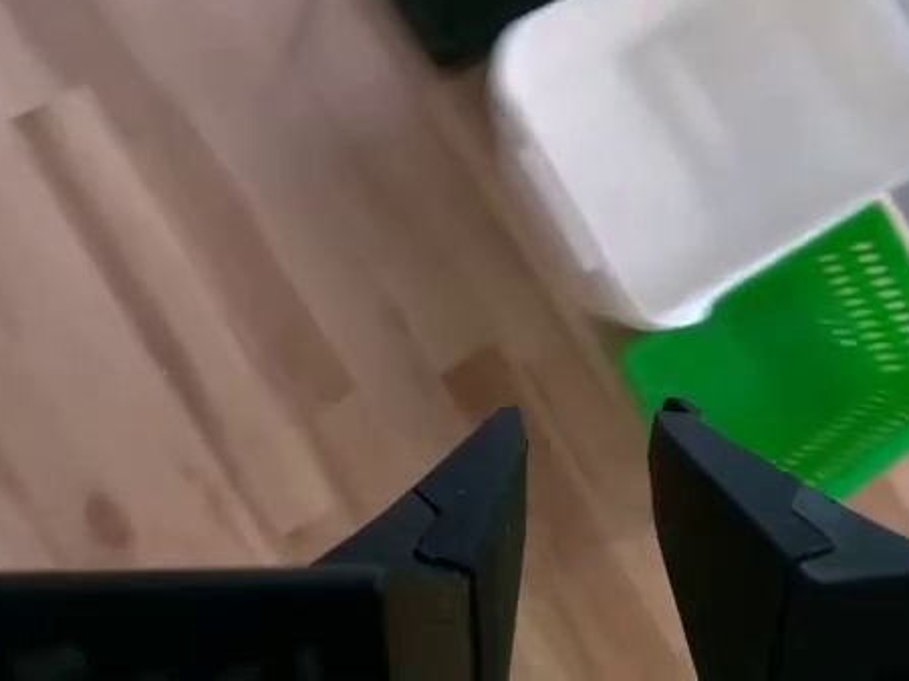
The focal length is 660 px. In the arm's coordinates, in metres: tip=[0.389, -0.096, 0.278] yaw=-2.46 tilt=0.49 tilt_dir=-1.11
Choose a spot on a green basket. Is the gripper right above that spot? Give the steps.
Green basket: pixel (825, 369)
Where the gripper would land: (493, 406)
Error right in the picture ≈ 0.186 m
Error up in the picture ≈ 0.022 m
Picture right, in the arm's axes = (cos(yaw), sin(yaw)) = (cos(-2.46), sin(-2.46)) = (-0.777, -0.630)
Picture up, in the arm's axes = (-sin(yaw), cos(yaw)) = (0.630, -0.777)
Move = error right × picture right + error up × picture up = 0.186 × (-0.777, -0.630) + 0.022 × (0.630, -0.777) = (-0.131, -0.134) m
Target = tip + move = (0.389, -0.096) + (-0.131, -0.134) = (0.258, -0.230) m
Length of the move = √((-0.131)² + (-0.134)²) = 0.187 m
Lined up (within 0.02 m)? 0.187 ≥ 0.02, so no
